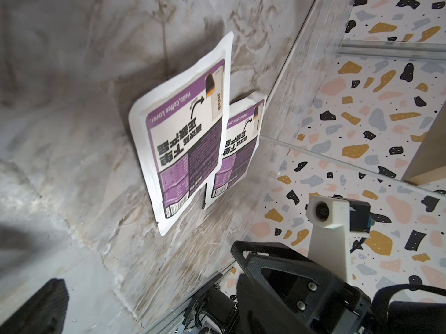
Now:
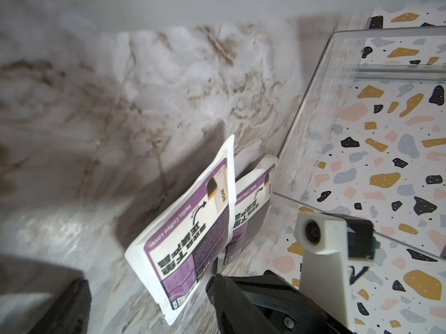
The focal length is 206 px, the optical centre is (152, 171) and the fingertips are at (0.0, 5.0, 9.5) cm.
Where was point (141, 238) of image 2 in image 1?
[144, 107]
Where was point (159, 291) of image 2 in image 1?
[155, 186]
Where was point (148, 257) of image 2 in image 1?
[149, 135]
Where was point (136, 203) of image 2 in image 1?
[140, 73]
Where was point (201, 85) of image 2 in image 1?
out of view
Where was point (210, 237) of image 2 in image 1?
[204, 146]
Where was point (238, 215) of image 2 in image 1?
[228, 142]
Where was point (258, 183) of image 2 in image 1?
[248, 114]
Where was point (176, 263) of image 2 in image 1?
[173, 156]
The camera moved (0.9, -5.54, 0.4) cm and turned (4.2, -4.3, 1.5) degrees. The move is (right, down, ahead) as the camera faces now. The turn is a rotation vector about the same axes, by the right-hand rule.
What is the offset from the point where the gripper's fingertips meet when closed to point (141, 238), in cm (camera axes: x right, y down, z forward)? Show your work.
Same point in image 1: (144, 107)
Lens distortion: small
Without the rotation = (144, 107) rotated by (-4.2, 4.3, -1.5) degrees = (158, 123)
Disparity in y = 123 - 238 = -115 px
Pixels from centre = 123 - 171 = -48 px
Depth = (focal length · move down - pixels from centre · move ahead) / disparity = (206 · (-5.54) - (-48) · 0.4) / (-115) = (-1141.24 - (-19.2)) / (-115) = -1122.04 / (-115) = 9.8 cm
Right of the camera ≈ -0.5 cm
Down from the camera ≈ 3.0 cm
From the fingertips = (right, down, depth) - fingertips = (-0.5, 3.0, 9.8) - (0.0, 5.0, 9.5) = (-0.5, -2.0, 0.3) cm
Between the fingers? maybe
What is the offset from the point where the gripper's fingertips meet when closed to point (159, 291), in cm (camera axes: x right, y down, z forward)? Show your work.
Same point in image 1: (155, 186)
Lens distortion: small, but non-square pixels can throw off triangulation
Depth by eye ≈ 13.7 cm
Right of the camera ≈ 0.5 cm
Down from the camera ≈ 7.5 cm
From the fingertips = (right, down, depth) - fingertips = (0.5, 7.5, 13.7) - (0.0, 5.0, 9.5) = (0.5, 2.5, 4.2) cm
Between the fingers? no
